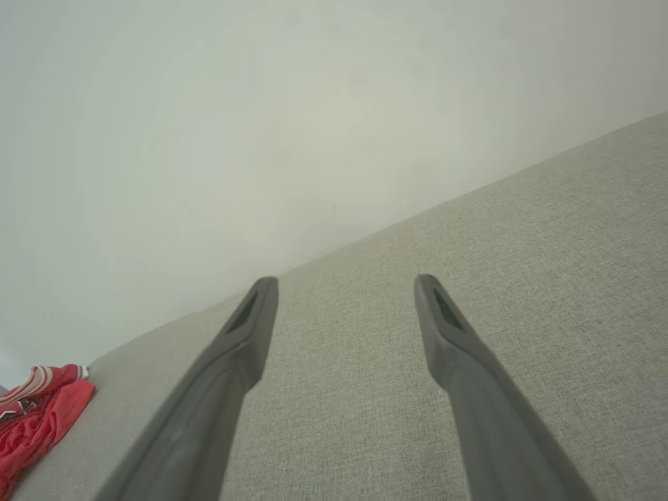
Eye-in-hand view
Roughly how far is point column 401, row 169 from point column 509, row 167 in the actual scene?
18.5 cm or so.
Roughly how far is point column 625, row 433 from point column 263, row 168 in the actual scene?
61.3 cm or so.
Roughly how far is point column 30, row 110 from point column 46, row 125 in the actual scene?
3.6 cm or so.
